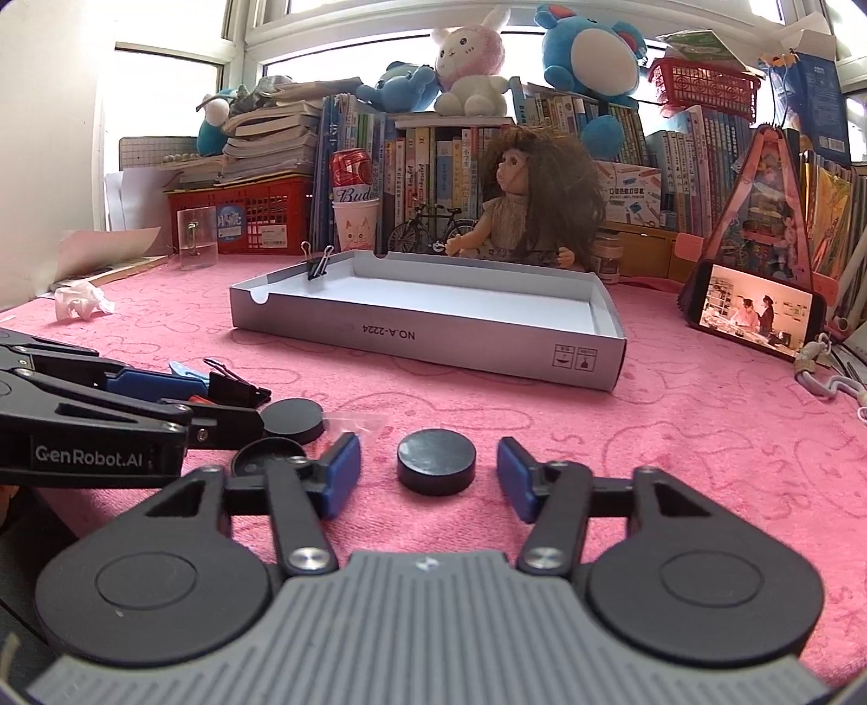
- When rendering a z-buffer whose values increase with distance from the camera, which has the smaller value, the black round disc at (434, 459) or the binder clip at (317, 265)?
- the black round disc
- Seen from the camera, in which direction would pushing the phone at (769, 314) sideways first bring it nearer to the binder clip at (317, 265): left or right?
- left
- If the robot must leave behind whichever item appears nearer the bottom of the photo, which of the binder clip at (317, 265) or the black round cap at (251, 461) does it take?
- the binder clip
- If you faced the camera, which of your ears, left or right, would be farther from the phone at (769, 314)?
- right
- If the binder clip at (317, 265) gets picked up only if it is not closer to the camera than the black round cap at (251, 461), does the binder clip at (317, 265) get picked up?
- yes
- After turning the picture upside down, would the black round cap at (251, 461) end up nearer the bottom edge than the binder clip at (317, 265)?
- no
